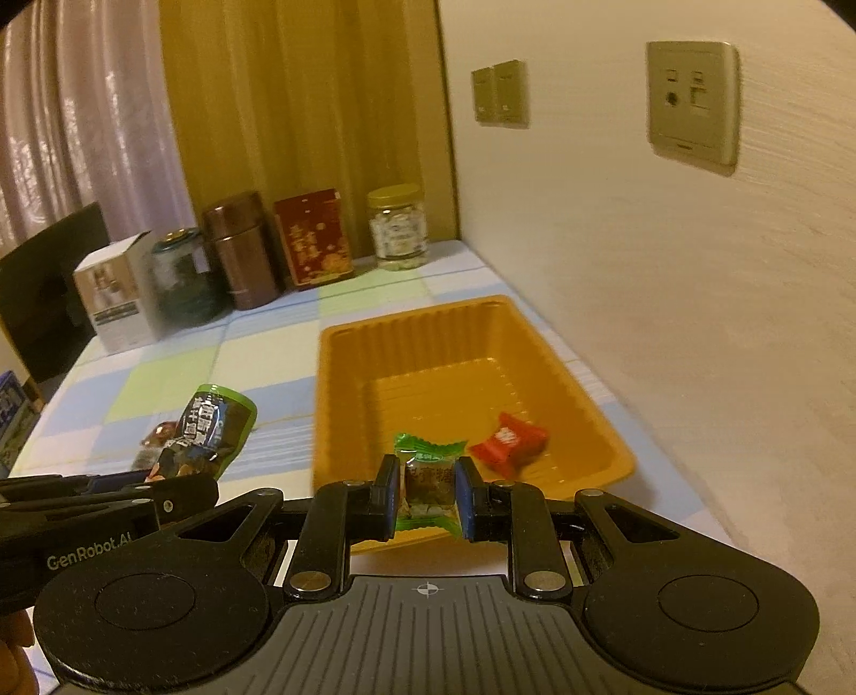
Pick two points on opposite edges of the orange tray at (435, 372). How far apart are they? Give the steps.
Real size: about 23.0 cm
Edges: (317, 389), (590, 399)
Apparent size = sqrt((590 - 317)^2 + (399 - 389)^2) = 273 px
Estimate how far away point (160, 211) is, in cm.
126.9
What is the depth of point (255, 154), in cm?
59.9
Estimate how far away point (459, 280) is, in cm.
64.0
